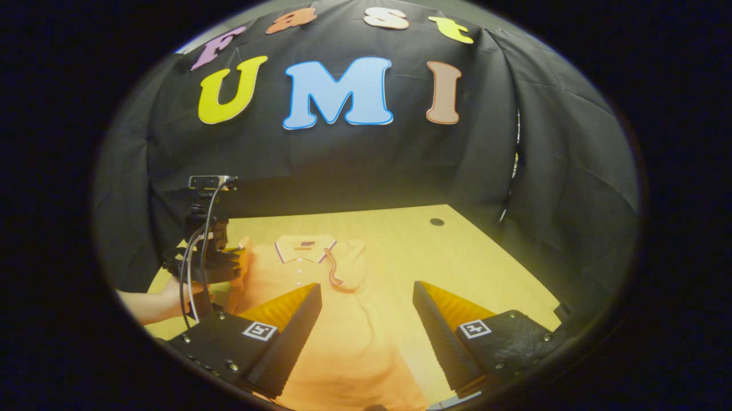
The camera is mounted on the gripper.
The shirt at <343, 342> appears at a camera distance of 23.1 cm.
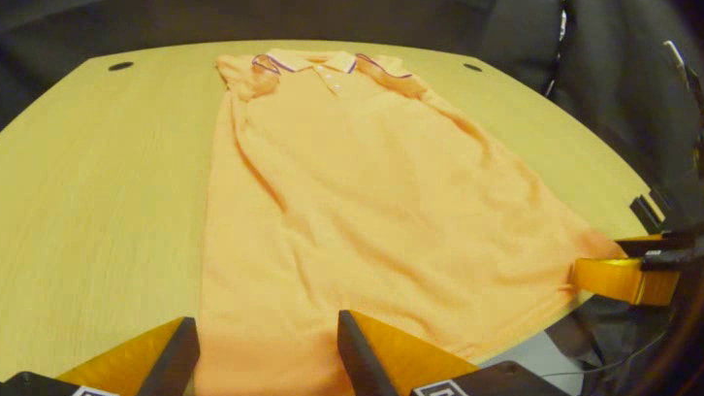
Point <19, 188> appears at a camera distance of 17.2 cm.
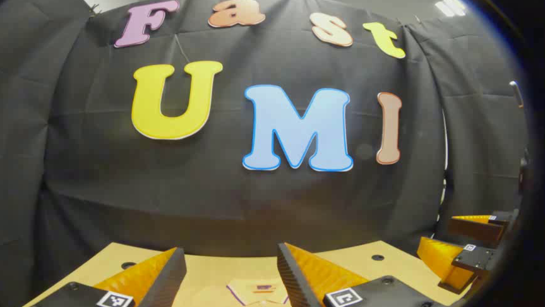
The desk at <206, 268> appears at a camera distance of 52.5 cm.
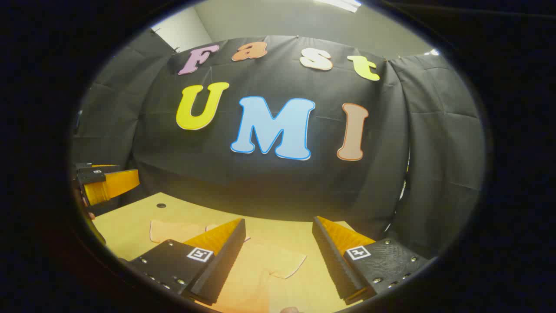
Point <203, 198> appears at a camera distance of 60.0 cm.
